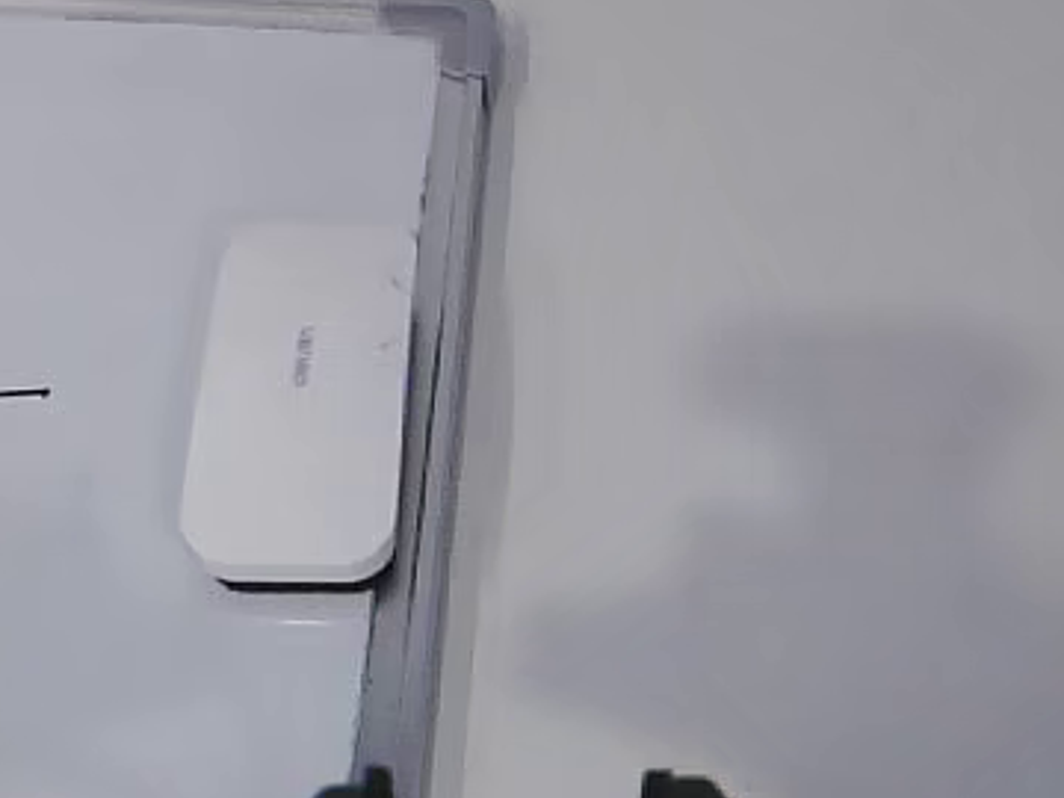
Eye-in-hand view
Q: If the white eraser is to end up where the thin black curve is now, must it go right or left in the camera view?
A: left
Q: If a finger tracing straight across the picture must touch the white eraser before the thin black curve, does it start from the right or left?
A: right
